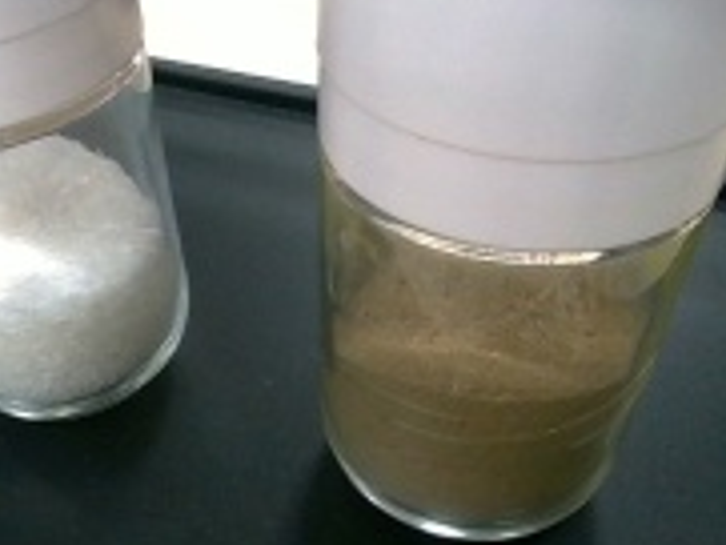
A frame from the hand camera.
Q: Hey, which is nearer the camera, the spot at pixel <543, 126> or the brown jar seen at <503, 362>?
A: The spot at pixel <543, 126>.
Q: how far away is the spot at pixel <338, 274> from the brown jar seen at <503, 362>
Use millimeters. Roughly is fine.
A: 30 millimetres.
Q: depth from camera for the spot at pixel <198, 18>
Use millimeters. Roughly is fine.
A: 367 millimetres.
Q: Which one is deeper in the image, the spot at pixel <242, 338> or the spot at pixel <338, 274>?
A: The spot at pixel <242, 338>.
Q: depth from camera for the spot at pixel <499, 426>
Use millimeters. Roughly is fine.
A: 143 millimetres.
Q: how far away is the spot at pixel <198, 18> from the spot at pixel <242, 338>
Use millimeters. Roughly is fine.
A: 199 millimetres.
